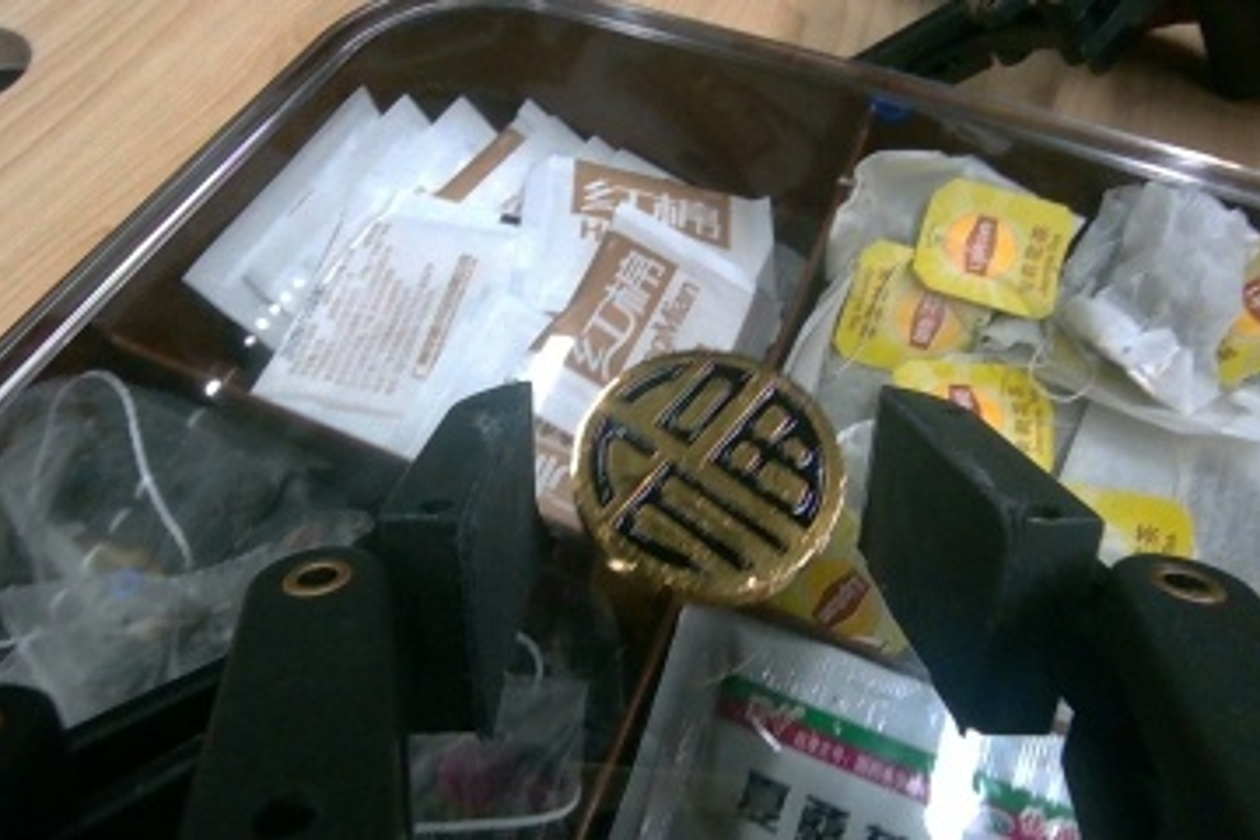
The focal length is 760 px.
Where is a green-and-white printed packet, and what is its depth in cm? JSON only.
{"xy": [799, 736], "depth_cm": 11.3}
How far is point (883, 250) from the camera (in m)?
0.170
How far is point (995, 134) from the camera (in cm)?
16.8
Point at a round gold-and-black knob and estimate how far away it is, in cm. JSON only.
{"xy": [708, 477], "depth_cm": 8.9}
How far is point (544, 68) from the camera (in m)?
0.202
